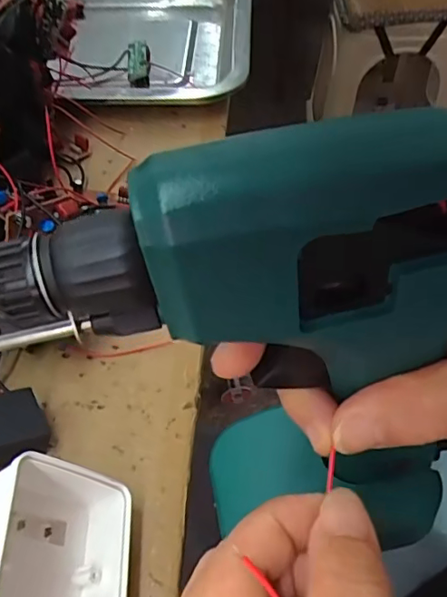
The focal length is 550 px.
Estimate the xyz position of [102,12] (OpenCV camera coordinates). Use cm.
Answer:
(-11.5, -27.1, 53.6)

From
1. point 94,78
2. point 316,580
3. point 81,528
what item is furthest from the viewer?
point 94,78

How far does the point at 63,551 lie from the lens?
0.213 metres

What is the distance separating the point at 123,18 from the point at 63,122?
200mm

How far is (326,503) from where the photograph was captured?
0.510ft

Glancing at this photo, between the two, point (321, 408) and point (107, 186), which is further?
point (107, 186)

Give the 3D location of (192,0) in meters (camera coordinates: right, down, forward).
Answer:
(-0.030, -0.282, 0.539)

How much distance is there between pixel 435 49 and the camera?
1.277 m

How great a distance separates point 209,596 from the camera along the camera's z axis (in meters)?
0.134

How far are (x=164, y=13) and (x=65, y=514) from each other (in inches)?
18.50

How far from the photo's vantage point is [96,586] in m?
0.205

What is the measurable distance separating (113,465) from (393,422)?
13.9 centimetres

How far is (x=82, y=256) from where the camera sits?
117mm

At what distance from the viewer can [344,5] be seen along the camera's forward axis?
124.5cm

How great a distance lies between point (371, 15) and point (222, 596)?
4.299 feet

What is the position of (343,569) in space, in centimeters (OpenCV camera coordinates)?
(3.0, 6.8, 13.6)

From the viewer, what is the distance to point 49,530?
0.215 m

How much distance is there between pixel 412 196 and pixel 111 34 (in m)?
0.493

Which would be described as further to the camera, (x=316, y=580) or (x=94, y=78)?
(x=94, y=78)

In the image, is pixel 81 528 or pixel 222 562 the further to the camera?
pixel 81 528

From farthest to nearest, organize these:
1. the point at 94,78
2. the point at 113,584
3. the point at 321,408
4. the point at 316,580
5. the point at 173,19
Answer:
the point at 173,19
the point at 94,78
the point at 113,584
the point at 321,408
the point at 316,580

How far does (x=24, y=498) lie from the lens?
8.44 inches

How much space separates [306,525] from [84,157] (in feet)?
1.019
